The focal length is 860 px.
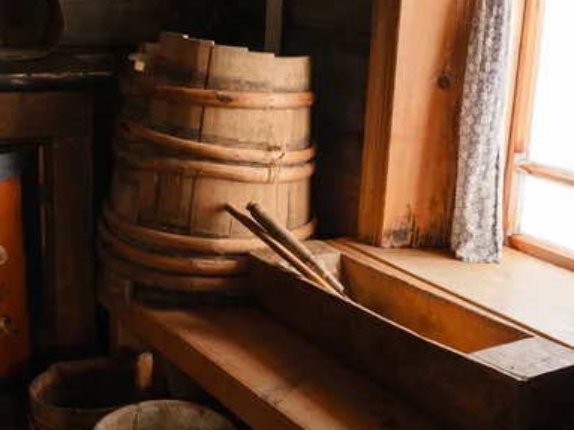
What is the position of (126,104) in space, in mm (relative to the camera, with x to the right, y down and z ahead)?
(-416, -287, 2222)

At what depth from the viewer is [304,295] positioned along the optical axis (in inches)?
75.7

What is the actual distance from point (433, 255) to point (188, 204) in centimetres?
65

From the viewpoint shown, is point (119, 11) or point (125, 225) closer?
point (125, 225)

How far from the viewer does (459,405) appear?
5.01 ft

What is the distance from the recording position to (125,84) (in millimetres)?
2190

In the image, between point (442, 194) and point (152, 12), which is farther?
point (152, 12)

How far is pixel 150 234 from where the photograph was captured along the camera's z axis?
2102 millimetres

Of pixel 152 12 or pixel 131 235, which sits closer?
pixel 131 235

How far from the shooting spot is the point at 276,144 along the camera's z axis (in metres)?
2.09

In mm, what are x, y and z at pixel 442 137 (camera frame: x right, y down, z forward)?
(402, -201, 2217)

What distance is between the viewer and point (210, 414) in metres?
1.85

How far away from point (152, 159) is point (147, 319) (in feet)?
1.34

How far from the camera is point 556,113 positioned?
6.91ft

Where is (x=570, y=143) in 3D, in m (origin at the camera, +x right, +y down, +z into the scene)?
(0.69, -0.17, 2.08)

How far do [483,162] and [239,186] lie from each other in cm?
61

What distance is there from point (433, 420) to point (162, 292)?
2.69 feet

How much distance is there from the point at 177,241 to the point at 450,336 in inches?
27.0

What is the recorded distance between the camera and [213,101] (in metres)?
2.01

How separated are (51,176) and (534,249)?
4.34ft

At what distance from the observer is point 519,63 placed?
2.17 meters
